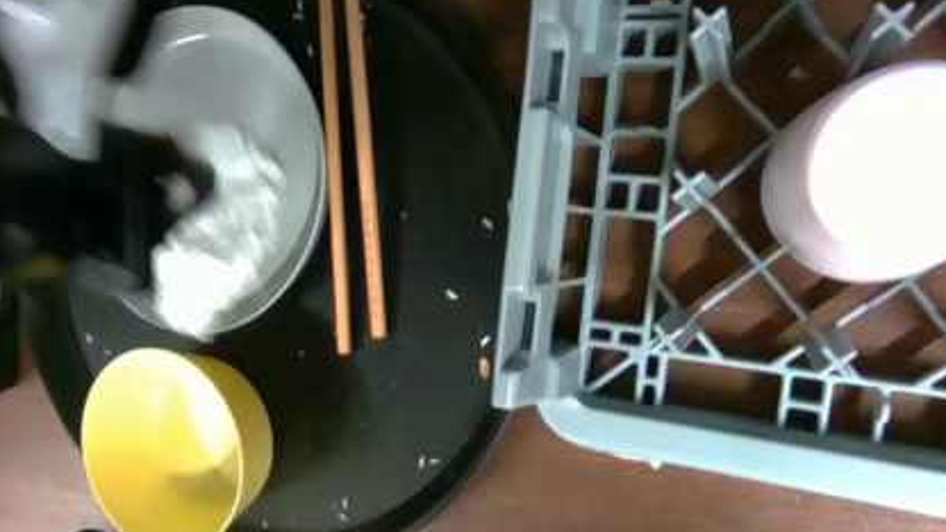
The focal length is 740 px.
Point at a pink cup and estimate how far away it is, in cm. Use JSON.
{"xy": [899, 167], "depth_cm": 21.3}
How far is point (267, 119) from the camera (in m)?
0.42
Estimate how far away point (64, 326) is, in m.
0.51
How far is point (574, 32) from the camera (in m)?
0.28
